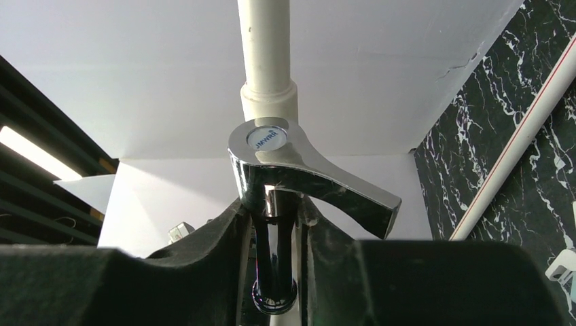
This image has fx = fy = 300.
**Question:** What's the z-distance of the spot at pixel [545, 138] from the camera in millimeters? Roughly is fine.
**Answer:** 420

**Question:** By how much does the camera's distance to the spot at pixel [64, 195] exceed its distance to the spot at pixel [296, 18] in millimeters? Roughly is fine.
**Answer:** 1674

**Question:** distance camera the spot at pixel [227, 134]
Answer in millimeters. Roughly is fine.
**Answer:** 841

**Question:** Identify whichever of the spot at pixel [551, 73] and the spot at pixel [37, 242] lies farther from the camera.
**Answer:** spot at pixel [37, 242]

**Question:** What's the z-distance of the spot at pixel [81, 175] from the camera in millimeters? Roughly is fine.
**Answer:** 2460

